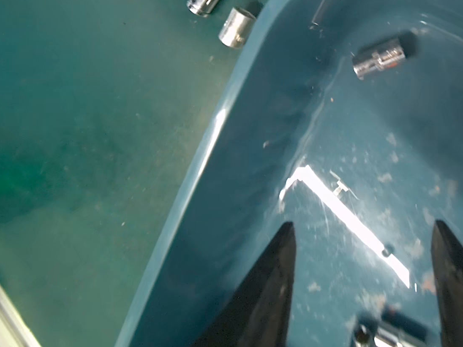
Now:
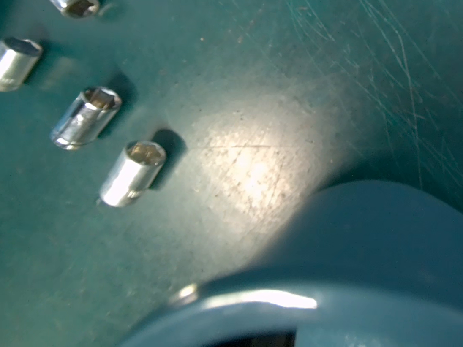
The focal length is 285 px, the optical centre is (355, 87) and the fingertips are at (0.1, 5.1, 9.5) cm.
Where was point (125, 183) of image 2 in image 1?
[234, 29]
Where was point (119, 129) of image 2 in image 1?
[224, 7]
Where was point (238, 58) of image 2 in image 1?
out of view
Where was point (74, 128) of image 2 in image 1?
out of view
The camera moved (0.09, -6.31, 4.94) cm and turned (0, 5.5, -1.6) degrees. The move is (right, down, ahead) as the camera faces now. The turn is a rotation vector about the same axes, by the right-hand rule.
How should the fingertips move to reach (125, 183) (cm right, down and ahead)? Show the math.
Same point in image 1: (234, 29)
Lens distortion: small
Without the rotation = (234, 29) rotated by (0, -5.5, 1.6) degrees = (202, 22)
Shift in y = 22 − 183 = -161 px
Pixels from centre = 22 − 87 = -65 px
Depth = (focal length × move down − pixels from centre × move ahead) / shift = (285 × (-6.31) − (-65) × 4.94) / (-161) = (-1798.35 − (-321.1)) / (-161) = -1477.25 / (-161) = 9.2 cm
Right of the camera ≈ -7.5 cm
Down from the camera ≈ 2.9 cm
From the fingertips = (right, down, depth) − fingertips = (-7.5, 2.9, 9.2) − (0.1, 5.1, 9.5) = (-7.6, -2.2, -0.3) cm
If I closed now, would that point be between the fingertips? no
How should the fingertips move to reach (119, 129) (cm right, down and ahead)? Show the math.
Same point in image 1: (224, 7)
Lens distortion: small
Without the rotation = (224, 7) rotated by (0, -5.5, 1.6) degrees = (192, -1)
Shift in y = -1 − 129 = -130 px
Pixels from centre = -1 − 87 = -88 px
Depth = (focal length × move down − pixels from centre × move ahead) / shift = (285 × (-6.31) − (-88) × 4.94) / (-130) = (-1798.35 − (-434.72)) / (-130) = -1363.63 / (-130) = 10.5 cm
Right of the camera = (x − centre x) × depth / focal length = (119 − 355) × 10.5 / 285 = -8.7 cm
Down from the camera = (y − centre y) × depth / focal length = (129 − 87) × 10.5 / 285 = 1.5 cm
From the fingertips = (right, down, depth) − fingertips = (-8.7, 1.5, 10.5) − (0.1, 5.1, 9.5) = (-8.8, -3.6, 1.0) cm
If I closed now, would that point be between the fingertips? no
